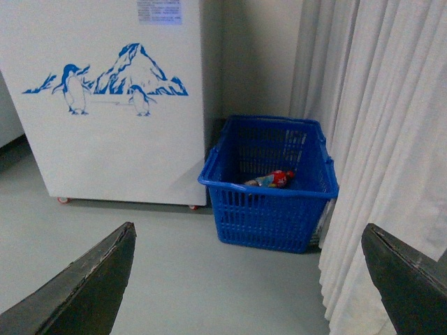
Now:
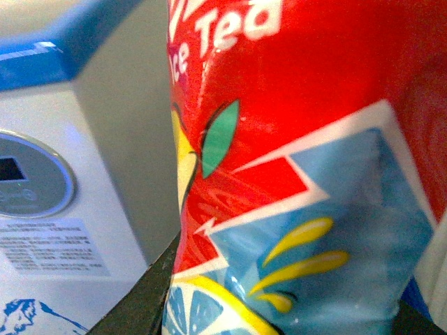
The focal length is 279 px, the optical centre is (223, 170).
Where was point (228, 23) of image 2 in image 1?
out of view
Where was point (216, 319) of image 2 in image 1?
out of view
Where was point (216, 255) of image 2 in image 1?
out of view
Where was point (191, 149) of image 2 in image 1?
out of view
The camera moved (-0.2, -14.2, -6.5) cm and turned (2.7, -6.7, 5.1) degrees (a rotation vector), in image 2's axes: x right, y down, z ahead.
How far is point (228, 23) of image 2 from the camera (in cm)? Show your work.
Match in image 1: out of view, so can't triangulate
Depth ≈ 5.4 cm
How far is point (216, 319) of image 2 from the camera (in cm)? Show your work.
Match in image 1: out of view, so can't triangulate
Depth ≈ 5.9 cm
